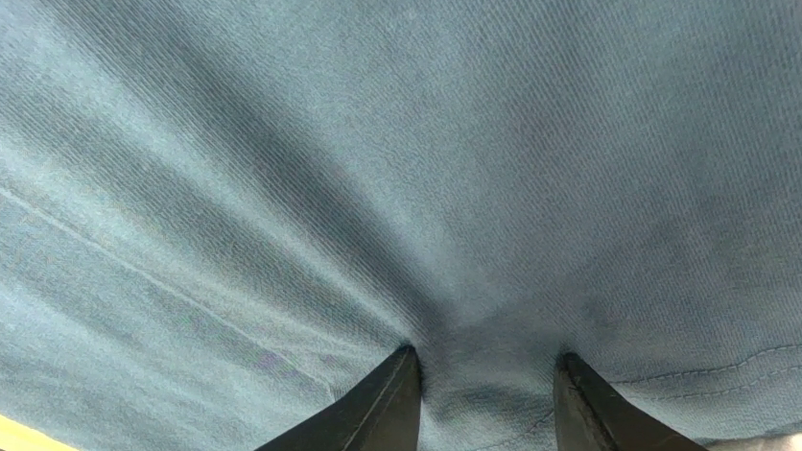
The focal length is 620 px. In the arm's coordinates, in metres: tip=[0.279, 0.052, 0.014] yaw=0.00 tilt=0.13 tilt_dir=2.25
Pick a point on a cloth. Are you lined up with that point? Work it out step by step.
Cloth: pixel (265, 162)
Spot straight below the gripper: (487, 361)
Offset right in the image ≈ -0.040 m
Offset up in the image ≈ 0.055 m
Image right, in the arm's axes = (cos(yaw), sin(yaw)) = (cos(0.00), sin(0.00)) = (1.000, 0.000)
Image up, in the arm's axes = (-sin(yaw), cos(yaw)) = (0.000, 1.000)
Move = offset right · image right + offset up · image up = -0.040 · (1.000, 0.000) + 0.055 · (0.000, 1.000) = (-0.040, 0.055) m
Goal = tip + move = (0.279, 0.052) + (-0.040, 0.055) = (0.239, 0.107) m
Distance to move = √((-0.040)² + 0.055²) = 0.068 m
Lined up (within 0.02 m)? 0.068 ≥ 0.02, so no
